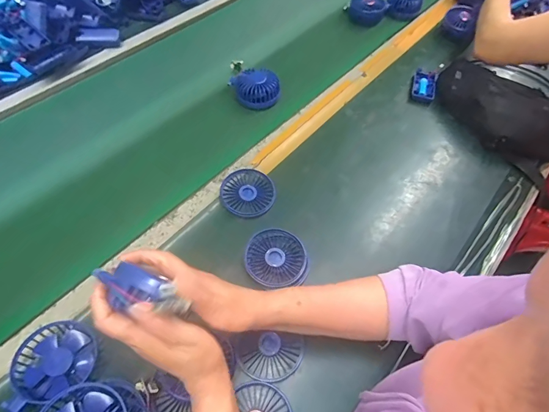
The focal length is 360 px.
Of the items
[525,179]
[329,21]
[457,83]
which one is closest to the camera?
[525,179]

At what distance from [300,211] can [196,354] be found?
1.036 feet

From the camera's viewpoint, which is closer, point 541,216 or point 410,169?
point 410,169

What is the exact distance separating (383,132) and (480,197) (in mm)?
205

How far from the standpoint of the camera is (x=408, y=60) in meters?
0.779

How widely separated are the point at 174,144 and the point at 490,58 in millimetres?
648

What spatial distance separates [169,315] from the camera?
312 millimetres

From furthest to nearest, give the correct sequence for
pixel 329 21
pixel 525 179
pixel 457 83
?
1. pixel 329 21
2. pixel 457 83
3. pixel 525 179

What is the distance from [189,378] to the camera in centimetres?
32.6

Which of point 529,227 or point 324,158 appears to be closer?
point 324,158

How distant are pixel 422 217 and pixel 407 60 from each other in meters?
0.395

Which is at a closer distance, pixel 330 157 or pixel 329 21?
pixel 330 157

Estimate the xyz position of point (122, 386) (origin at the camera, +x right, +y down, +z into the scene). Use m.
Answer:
(-0.176, 0.209, 0.417)

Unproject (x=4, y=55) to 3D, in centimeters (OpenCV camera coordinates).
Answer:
(-53.1, -29.6, 71.1)

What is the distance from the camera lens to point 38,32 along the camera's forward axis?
0.736 meters

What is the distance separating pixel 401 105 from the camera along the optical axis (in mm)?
719

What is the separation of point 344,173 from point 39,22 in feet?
2.280

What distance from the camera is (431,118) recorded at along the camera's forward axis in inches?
27.79

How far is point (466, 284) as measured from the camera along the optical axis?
1.161ft

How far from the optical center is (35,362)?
1.375ft

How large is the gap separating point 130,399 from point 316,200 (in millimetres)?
377

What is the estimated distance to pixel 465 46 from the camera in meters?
0.791

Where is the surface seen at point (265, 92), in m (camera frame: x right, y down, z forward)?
(-0.017, -0.218, 0.683)
